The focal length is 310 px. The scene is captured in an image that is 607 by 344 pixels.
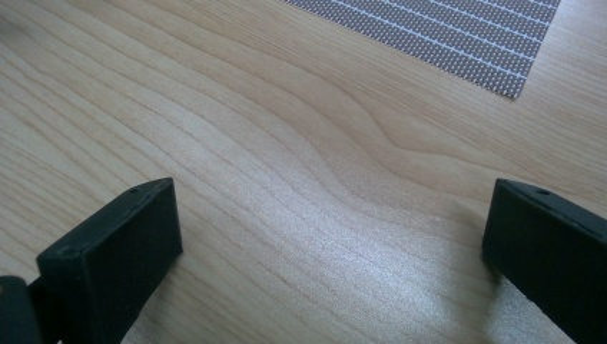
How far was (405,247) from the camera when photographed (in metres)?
0.096

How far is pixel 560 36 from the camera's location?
0.136 metres

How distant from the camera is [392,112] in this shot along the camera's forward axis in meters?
0.118

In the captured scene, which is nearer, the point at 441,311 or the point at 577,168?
the point at 441,311

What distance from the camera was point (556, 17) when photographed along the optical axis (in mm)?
141

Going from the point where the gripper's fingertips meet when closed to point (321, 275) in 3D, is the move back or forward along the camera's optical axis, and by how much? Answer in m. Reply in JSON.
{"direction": "back", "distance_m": 0.020}

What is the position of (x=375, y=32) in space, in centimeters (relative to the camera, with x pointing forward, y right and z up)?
(13.7, 3.2, 6.2)

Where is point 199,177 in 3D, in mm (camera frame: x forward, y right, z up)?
(106, -35, -2)

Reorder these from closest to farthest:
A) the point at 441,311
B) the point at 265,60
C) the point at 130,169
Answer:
1. the point at 441,311
2. the point at 130,169
3. the point at 265,60

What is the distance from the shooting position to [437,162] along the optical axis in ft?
0.356

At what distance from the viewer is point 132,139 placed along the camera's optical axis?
0.113 m

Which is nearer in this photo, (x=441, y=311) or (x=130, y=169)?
(x=441, y=311)

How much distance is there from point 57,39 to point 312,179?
13.1 cm

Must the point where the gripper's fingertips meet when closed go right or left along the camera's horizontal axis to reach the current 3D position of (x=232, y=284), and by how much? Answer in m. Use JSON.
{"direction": "left", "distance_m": 0.029}

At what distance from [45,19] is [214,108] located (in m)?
0.099

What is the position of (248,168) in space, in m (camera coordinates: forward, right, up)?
(0.108, -0.019, 0.001)

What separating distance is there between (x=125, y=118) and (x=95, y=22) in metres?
0.061

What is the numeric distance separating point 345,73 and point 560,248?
0.300 feet

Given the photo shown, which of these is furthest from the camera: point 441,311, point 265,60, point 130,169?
point 265,60

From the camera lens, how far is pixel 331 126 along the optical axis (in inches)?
4.53

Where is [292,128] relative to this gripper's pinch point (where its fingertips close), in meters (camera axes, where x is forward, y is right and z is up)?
(0.003, -0.013, 0.022)

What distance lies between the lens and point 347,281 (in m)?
0.091

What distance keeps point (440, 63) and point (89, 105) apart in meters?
0.142

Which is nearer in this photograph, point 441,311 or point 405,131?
point 441,311

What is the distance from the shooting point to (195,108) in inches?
4.70

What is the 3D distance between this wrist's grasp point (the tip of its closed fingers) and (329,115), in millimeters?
28

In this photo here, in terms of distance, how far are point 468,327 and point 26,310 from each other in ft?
0.321
